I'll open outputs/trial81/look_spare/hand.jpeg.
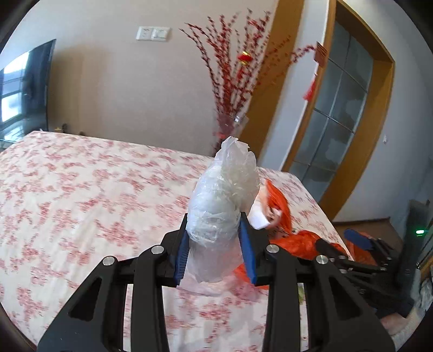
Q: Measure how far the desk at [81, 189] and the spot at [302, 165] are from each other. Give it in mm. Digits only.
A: 1653
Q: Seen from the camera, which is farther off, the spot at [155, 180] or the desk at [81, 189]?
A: spot at [155, 180]
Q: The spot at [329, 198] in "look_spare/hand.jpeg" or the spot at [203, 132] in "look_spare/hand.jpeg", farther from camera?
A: spot at [329, 198] in "look_spare/hand.jpeg"
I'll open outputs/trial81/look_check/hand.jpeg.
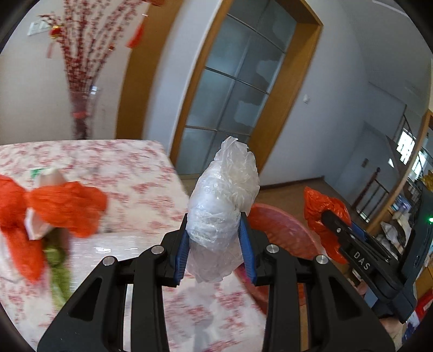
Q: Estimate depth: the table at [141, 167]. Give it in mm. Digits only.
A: 380
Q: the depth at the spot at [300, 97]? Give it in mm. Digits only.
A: 1374
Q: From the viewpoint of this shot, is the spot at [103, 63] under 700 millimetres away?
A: Yes
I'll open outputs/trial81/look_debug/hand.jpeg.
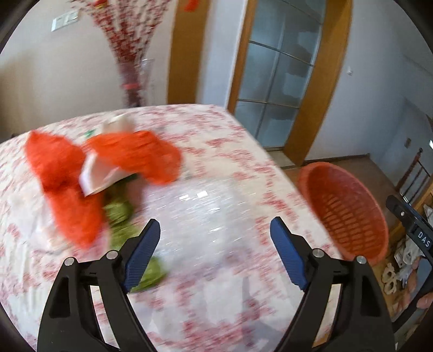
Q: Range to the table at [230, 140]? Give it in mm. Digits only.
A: 345
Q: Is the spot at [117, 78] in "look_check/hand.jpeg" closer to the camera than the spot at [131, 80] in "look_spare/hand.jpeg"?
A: Yes
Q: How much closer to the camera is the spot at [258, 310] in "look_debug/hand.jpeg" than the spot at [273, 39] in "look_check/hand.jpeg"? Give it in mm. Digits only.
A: 996
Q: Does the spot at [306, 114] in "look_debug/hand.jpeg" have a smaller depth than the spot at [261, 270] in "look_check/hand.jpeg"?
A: No
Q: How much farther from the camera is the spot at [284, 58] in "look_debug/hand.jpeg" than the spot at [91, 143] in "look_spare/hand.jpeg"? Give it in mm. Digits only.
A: 666
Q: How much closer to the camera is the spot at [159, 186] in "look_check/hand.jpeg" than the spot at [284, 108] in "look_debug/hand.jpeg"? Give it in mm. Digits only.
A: 1128
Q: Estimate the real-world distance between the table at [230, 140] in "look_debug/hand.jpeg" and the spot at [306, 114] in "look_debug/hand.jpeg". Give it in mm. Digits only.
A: 1509
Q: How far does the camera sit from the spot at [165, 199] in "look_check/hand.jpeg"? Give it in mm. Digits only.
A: 324
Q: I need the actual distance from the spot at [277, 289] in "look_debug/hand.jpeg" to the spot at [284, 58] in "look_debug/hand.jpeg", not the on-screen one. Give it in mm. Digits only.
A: 1578
